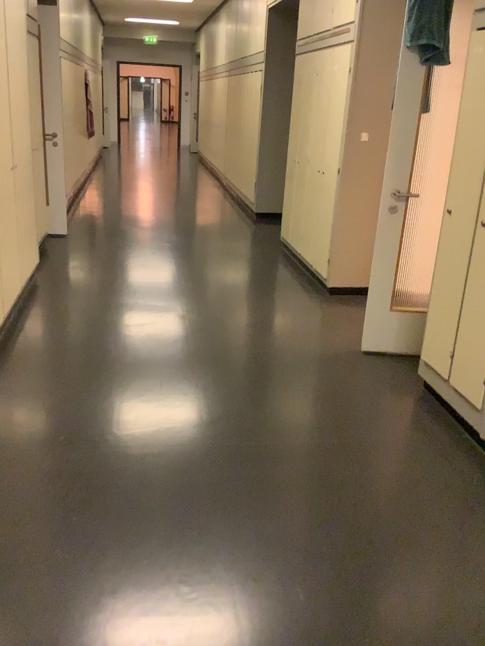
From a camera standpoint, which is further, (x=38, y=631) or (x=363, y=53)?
(x=363, y=53)

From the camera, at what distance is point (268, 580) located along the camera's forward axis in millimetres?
1960

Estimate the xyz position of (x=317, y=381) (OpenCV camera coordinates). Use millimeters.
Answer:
(405, 316, 3323)

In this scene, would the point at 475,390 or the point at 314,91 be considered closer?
the point at 475,390

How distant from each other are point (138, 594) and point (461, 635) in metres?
0.95

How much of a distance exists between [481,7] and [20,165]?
292 centimetres

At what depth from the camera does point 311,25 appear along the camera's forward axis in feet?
15.9

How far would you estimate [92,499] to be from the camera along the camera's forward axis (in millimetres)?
2276

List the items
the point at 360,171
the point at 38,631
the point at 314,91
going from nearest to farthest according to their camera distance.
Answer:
the point at 38,631
the point at 360,171
the point at 314,91

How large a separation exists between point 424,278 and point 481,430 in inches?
80.2

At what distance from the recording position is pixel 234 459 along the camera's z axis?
2589 mm

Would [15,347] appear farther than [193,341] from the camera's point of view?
No

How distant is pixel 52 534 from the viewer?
2084mm

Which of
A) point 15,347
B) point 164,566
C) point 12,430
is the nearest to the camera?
point 164,566

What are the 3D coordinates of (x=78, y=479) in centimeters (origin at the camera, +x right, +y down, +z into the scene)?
(-64, 61, 239)

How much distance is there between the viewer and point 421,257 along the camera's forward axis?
15.0ft

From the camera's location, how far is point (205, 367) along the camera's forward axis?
134 inches

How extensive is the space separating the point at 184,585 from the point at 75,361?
5.71 feet

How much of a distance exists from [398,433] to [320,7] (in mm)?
3454

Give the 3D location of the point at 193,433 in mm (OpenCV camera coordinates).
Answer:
(-218, 494, 2758)

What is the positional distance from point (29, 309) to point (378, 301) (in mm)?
2246

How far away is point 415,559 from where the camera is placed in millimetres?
2087

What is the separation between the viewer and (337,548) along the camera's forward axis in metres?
2.12
